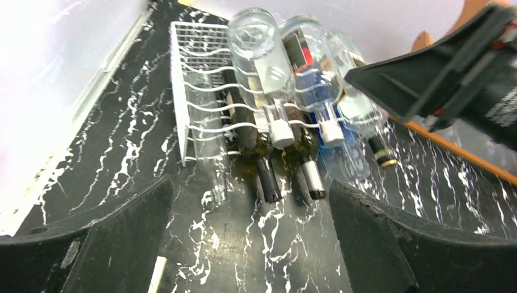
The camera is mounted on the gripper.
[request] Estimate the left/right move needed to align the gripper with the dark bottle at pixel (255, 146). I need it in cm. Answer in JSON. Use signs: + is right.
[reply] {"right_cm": 0.6}
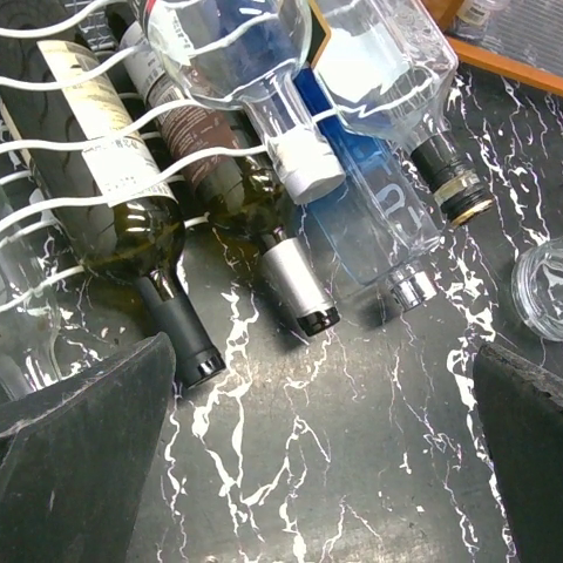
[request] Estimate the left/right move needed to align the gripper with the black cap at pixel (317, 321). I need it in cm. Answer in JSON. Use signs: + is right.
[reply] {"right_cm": -0.5}
